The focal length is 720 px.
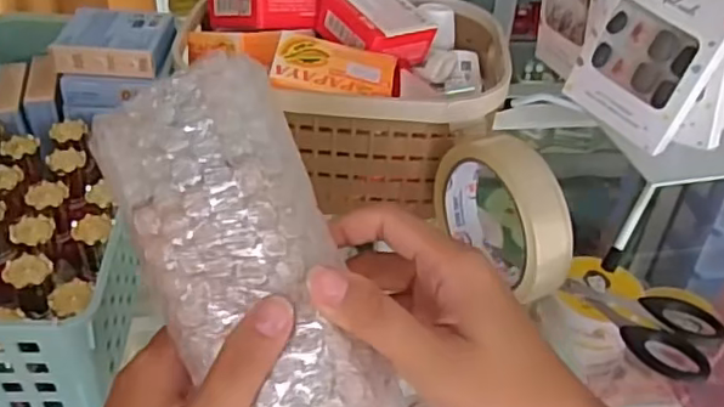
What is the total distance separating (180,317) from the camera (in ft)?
0.851

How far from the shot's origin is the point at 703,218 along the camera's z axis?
2.420 ft

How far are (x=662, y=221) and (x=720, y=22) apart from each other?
42.3 cm

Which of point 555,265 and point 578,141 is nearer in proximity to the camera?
point 555,265

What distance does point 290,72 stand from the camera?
1.393 ft

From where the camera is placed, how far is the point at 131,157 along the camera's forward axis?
26.1 cm

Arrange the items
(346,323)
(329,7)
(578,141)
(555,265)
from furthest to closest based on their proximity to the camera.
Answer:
(578,141) > (329,7) > (555,265) > (346,323)

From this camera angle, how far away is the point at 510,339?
26.4cm

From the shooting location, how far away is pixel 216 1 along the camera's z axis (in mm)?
495

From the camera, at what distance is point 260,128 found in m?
0.265

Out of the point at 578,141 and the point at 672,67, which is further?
the point at 578,141

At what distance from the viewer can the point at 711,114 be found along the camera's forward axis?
0.396 meters

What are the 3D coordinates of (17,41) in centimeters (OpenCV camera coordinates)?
(-24.6, -11.5, 50.9)

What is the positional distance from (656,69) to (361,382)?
0.847 feet

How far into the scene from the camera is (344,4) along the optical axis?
478mm

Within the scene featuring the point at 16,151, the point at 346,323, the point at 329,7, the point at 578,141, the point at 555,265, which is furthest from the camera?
the point at 578,141

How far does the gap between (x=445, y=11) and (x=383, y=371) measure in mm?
338

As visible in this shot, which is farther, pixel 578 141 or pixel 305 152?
pixel 578 141

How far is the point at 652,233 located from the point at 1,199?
2.042ft

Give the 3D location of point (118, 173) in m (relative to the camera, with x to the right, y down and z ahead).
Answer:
(-0.089, -0.011, 0.262)

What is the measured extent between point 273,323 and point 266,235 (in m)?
0.031

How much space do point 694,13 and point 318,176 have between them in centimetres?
23.2

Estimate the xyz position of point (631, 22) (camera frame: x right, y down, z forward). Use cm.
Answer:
(14.9, -10.0, 40.1)
